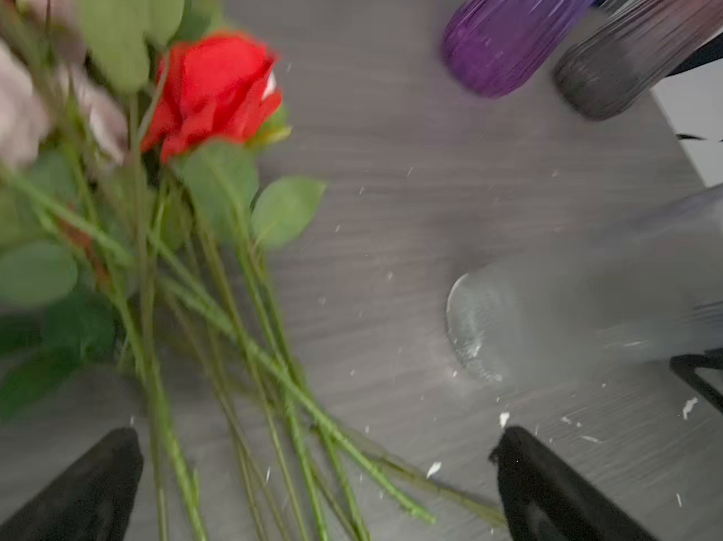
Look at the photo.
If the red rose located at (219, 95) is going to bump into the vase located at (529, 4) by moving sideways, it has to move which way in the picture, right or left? right
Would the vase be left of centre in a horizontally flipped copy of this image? yes
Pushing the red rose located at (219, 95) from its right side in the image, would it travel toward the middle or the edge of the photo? the edge
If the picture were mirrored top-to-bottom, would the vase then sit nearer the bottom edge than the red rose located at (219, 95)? yes
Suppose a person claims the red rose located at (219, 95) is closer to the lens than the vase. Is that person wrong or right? right
